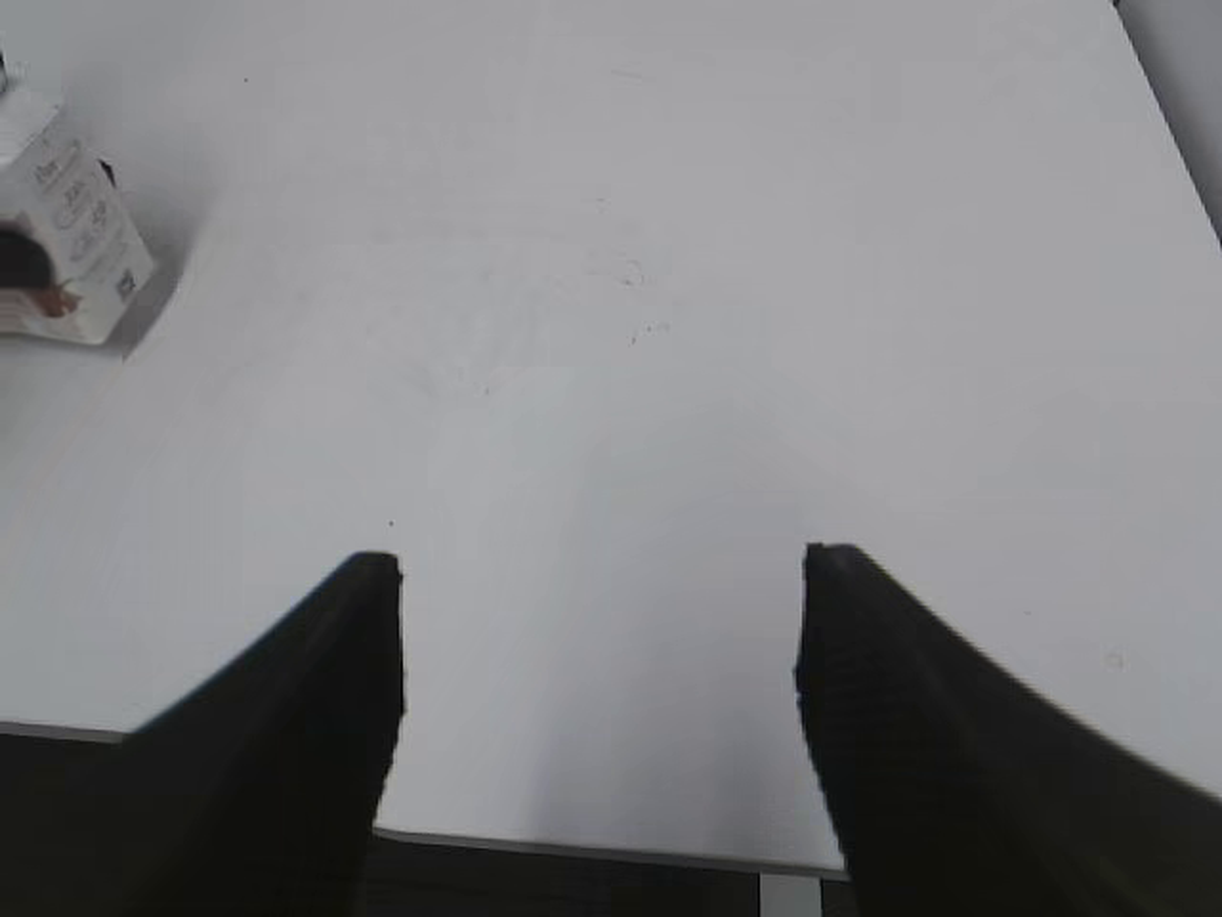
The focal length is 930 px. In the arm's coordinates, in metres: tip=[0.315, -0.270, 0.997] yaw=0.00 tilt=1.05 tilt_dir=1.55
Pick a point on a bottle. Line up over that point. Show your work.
Bottle: pixel (62, 230)
Going straight down, the gripper lands at: (565, 909)
Offset right in the picture ≈ -0.205 m
Offset up in the picture ≈ 0.235 m
Picture right, in the arm's axes = (cos(yaw), sin(yaw)) = (cos(0.00), sin(0.00)) = (1.000, 0.000)
Picture up, in the arm's axes = (-sin(yaw), cos(yaw)) = (0.000, 1.000)
Move = offset right × picture right + offset up × picture up = -0.205 × (1.000, 0.000) + 0.235 × (0.000, 1.000) = (-0.205, 0.235) m
New position = tip + move = (0.315, -0.270) + (-0.205, 0.235) = (0.110, -0.035) m
Length of the move = √((-0.205)² + 0.235²) = 0.312 m
Lined up to begin with (within 0.02 m)? 0.312 ≥ 0.02, so no
